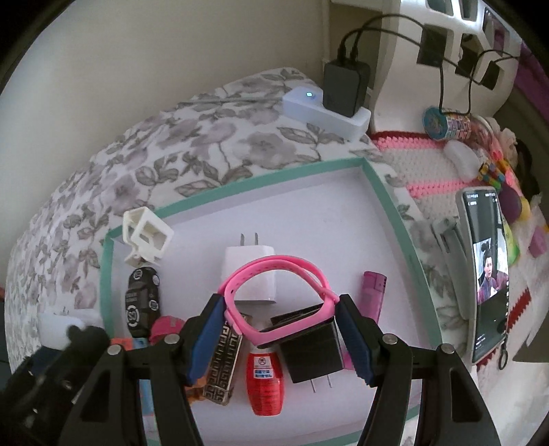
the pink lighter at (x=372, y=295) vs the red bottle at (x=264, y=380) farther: The pink lighter.
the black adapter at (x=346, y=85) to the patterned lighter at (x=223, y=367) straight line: 11.4 inches.
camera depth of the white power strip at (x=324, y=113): 8.7 inches.
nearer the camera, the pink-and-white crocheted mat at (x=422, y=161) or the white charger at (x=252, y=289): The white charger.
